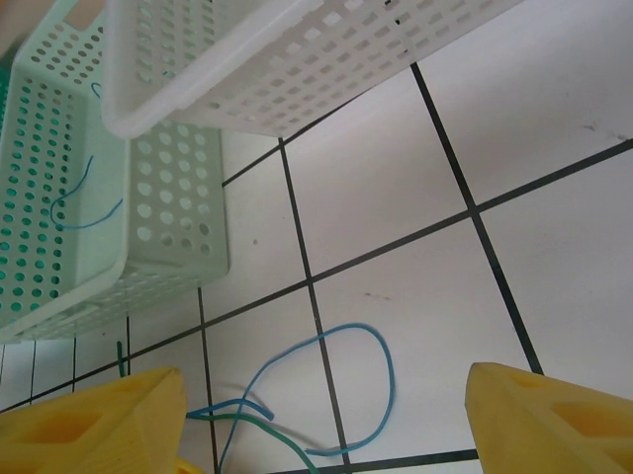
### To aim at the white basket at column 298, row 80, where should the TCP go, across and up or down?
left by 12 mm, up by 57 mm

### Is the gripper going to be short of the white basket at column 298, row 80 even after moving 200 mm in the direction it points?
nope

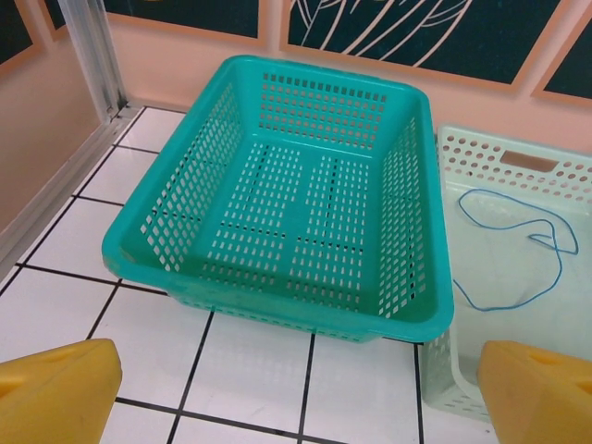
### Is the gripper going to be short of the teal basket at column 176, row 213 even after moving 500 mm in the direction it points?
nope

